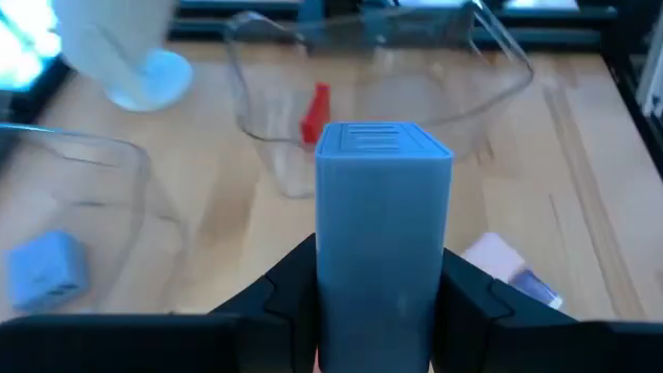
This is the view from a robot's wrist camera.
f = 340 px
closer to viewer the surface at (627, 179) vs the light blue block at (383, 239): the light blue block at (383, 239)
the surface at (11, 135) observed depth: 389 mm
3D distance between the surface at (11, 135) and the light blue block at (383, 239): 499 mm
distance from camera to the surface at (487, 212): 335 mm
